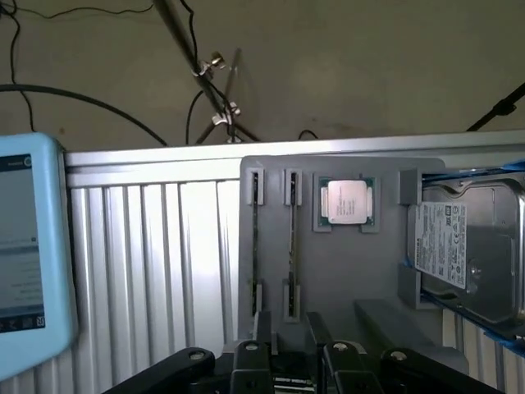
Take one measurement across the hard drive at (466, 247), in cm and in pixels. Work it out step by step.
Actual size: about 10.0 cm
Edge pixels: (466, 177), (466, 317)
Apparent size = 317 - 177 = 140 px
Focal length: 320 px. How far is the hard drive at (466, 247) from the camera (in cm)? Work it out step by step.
Depth = focal length * actual size / apparent size = 320 * 10.0 / 140 = 22.9 cm
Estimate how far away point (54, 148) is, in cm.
30.8
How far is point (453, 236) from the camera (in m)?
0.240
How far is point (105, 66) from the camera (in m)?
1.189
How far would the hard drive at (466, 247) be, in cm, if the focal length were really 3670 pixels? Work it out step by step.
Depth = focal length * actual size / apparent size = 3670 * 10.0 / 140 = 262.1 cm
